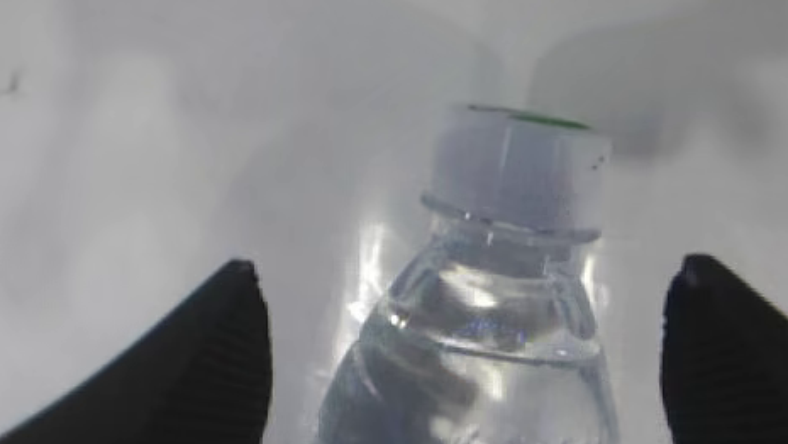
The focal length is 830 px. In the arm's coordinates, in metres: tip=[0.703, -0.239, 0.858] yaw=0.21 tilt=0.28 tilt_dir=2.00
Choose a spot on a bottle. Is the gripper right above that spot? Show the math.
Bottle: at (468, 434)
Spot straight below the gripper: (472, 187)
Gap right in the picture ≈ 0.000 m
Gap up in the picture ≈ -0.044 m
Picture right, in the arm's axes = (cos(yaw), sin(yaw)) = (cos(0.21), sin(0.21)) = (0.978, 0.208)
Picture up, in the arm's axes = (-sin(yaw), cos(yaw)) = (-0.208, 0.978)
Move = gap right × picture right + gap up × picture up = 0.000 × (0.978, 0.208) + (-0.044) × (-0.208, 0.978) = (0.009, -0.043) m
Goal = tip + move = (0.703, -0.239) + (0.009, -0.043) = (0.712, -0.282) m
Length of the move = √(0.009² + (-0.043)²) = 0.044 m
Lined up (within 0.02 m)? 0.044 ≥ 0.02, so no
